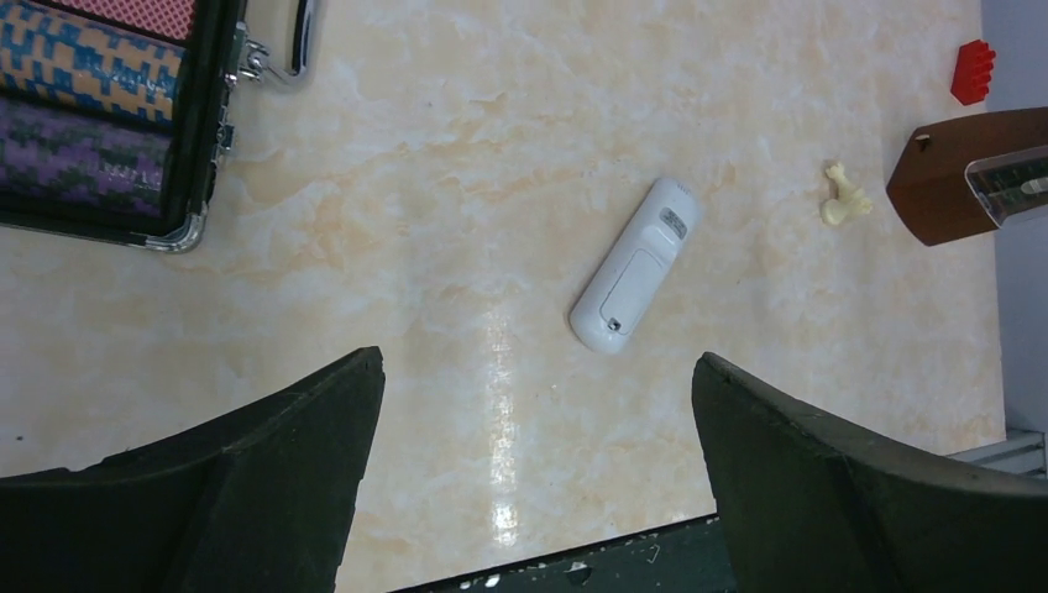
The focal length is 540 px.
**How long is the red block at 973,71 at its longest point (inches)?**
2.8 inches.

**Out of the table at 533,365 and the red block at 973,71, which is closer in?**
The table.

